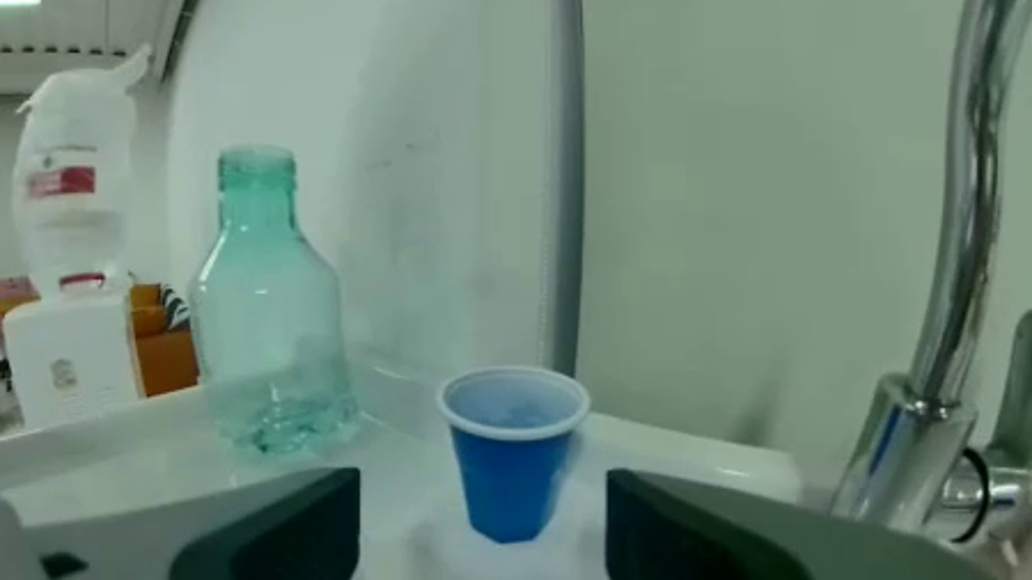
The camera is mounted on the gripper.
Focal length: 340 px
In three-dimensional space, how far apart are the cup at pixel (x=512, y=448) and the bottle at pixel (x=269, y=319)? No need to be exact. 0.19 metres
Which has more distance from the camera: the bottle or the cup? the bottle
Quick one: is the cup under 0.03 metres wide? no
